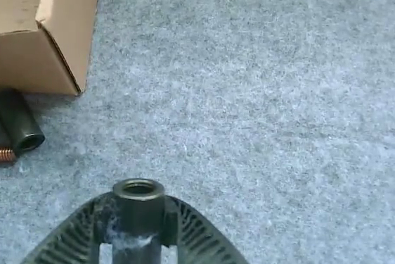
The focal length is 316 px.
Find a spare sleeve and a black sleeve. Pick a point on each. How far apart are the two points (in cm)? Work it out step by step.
Spare sleeve: at (16, 122), depth ≈ 17.9 cm
Black sleeve: at (135, 243), depth ≈ 10.8 cm
Gap across the image ≈ 8.9 cm
Depth gap = 17.9 − 10.8 = 7.1 cm
Distance = √(gap across the image² + depth gap²) = √(8.9² + 7.1²) = 11.4 cm
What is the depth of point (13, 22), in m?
0.222
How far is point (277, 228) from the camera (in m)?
0.173
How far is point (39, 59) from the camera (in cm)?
15.5
